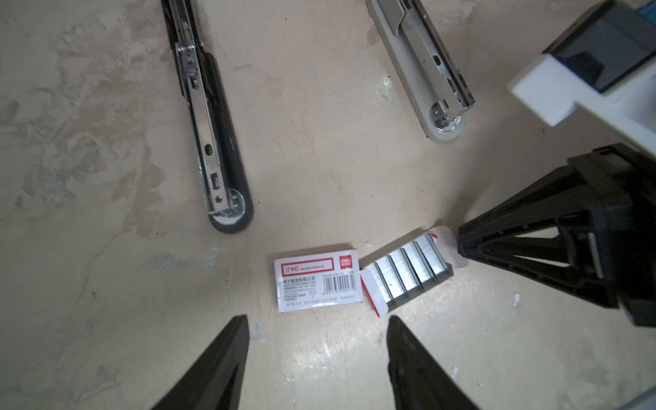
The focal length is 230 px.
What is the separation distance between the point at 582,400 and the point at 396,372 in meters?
0.24

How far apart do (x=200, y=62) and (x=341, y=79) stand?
0.12 meters

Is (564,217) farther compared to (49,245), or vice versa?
(49,245)

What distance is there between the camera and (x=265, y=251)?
0.20 metres

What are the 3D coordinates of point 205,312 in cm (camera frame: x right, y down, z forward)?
(-9.0, 8.8, 19.0)

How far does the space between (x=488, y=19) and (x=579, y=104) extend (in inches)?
7.09

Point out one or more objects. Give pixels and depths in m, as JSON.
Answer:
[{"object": "shallow white card tray", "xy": [371, 289], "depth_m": 0.196}, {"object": "mottled beige tabletop", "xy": [106, 248], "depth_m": 0.193}, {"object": "grey metal staple strips", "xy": [408, 272], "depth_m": 0.199}, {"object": "red label", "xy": [318, 278], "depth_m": 0.186}]

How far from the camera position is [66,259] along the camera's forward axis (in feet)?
0.63

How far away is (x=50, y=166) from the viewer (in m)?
0.20

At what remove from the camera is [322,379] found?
18.7 centimetres

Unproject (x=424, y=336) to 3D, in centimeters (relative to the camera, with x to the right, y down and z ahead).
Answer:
(9.3, 10.9, 19.4)

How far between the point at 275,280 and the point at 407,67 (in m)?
0.22

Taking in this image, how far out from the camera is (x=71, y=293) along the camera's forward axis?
0.19 meters

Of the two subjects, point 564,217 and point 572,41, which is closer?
point 572,41

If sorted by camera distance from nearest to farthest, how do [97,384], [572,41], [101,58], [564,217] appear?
1. [572,41]
2. [564,217]
3. [97,384]
4. [101,58]

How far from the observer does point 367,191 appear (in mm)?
207

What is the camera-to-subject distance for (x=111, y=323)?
0.19 m

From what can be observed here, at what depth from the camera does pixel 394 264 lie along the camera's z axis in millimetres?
200
